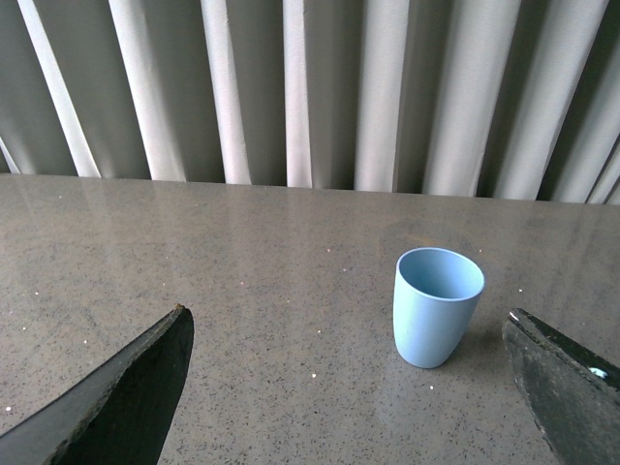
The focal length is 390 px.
lateral delta fingertips to the blue cup
(Unit: centimetres) -> Right 9.8 cm.
How far away along the pointing direction is the blue cup from the gripper fingertips, in centimetres? -> Roughly 17.4 cm.
